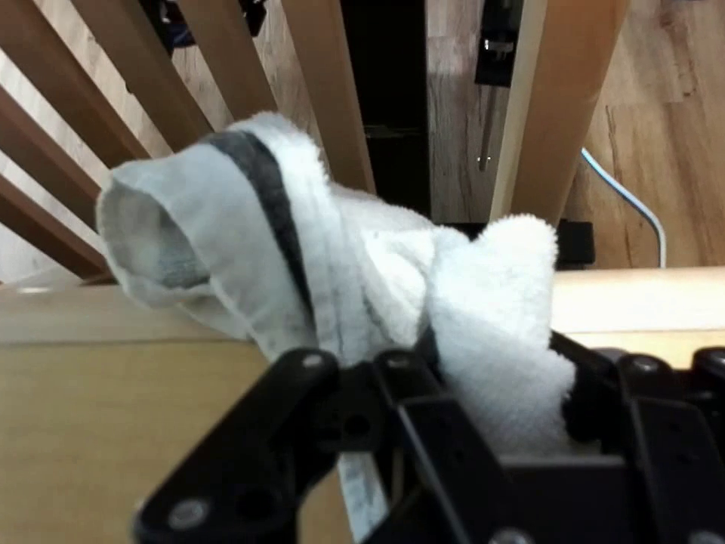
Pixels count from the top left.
**Out of the point at (182, 409) and the bunched white towel at (345, 288), which one is the farther away? Reply in plain English.**
The farther one is the point at (182, 409).

**Which one is farther, camera-wise: the point at (432, 341) or the worktop at (72, 422)? Reply in plain English.**
Looks like the worktop at (72, 422).

**Give me the depth of the point at (599, 149). [centimetres] Round it. Reply in plain English.**
Roughly 100 centimeters from the viewpoint.

**Is the point at (550, 139) more remote from the camera than the point at (18, 116)? (yes/no)**
No

**Report the depth value at the point at (416, 368). [centimetres] Round it. Reply in plain English.**
That's 12 centimeters.

**What is the distance between the camera and the point at (77, 358)? [centimetres] Round it. Reply in plain English.**
Estimated at 20 centimeters.

**Can you estimate how far the bunched white towel at (345, 288) is from the worktop at (72, 422)? [centimetres] Round it. Reply in plain English.**
11 centimeters

